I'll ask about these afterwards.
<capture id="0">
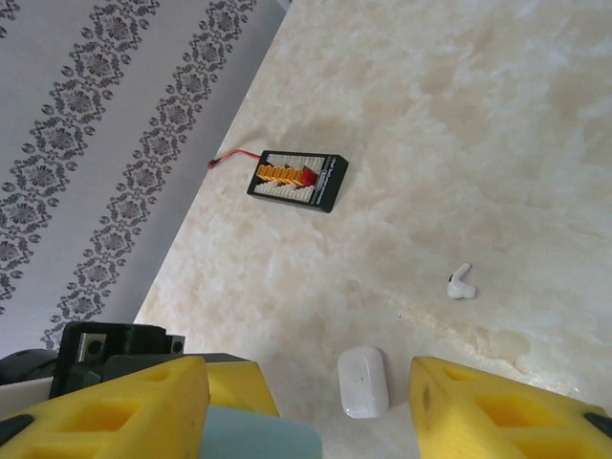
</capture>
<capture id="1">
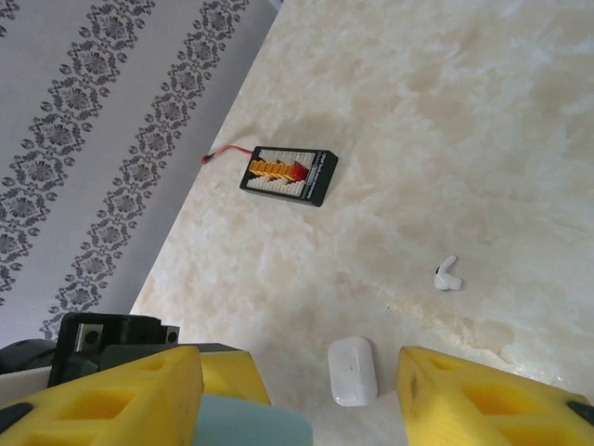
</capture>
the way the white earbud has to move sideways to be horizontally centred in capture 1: left.
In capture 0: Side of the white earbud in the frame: right.
